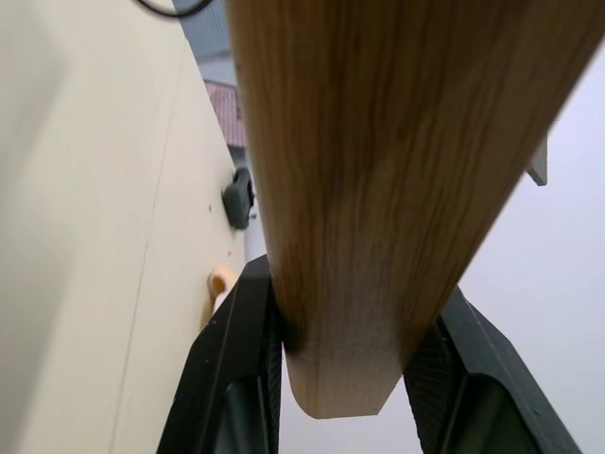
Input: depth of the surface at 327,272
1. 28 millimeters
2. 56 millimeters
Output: 2
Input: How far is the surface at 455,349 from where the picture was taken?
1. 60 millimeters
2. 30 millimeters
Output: 1
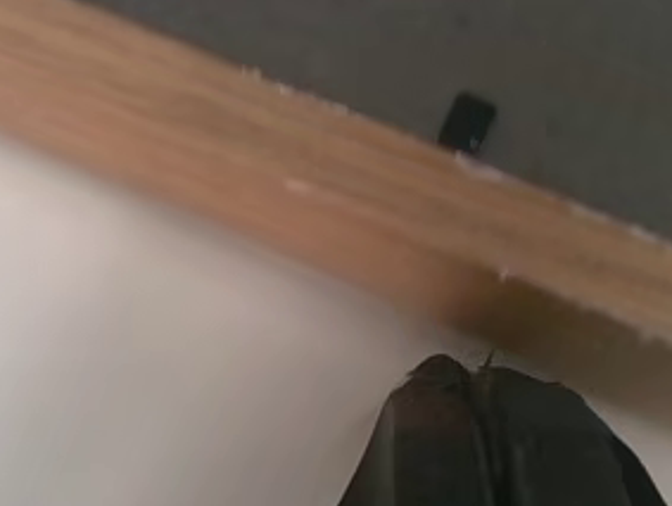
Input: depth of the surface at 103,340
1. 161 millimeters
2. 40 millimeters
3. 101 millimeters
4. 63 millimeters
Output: 3
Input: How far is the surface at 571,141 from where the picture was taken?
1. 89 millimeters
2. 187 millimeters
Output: 1
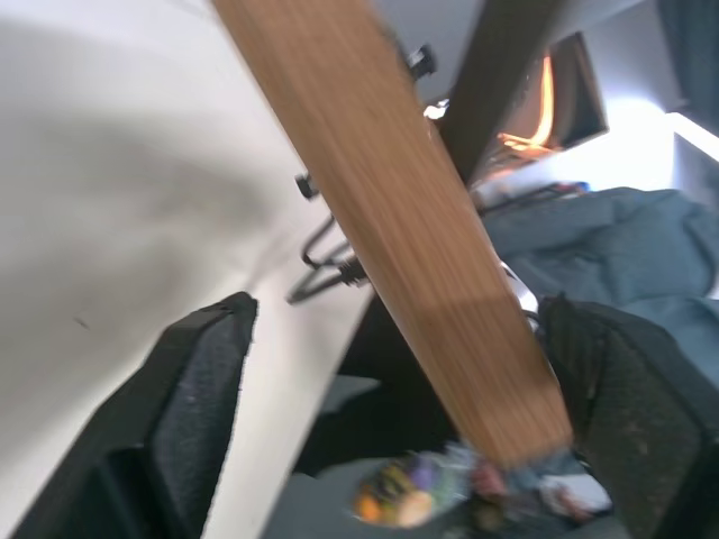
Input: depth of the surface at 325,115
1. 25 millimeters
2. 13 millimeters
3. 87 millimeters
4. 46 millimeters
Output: 3
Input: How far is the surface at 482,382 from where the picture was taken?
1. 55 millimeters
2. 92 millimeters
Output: 2
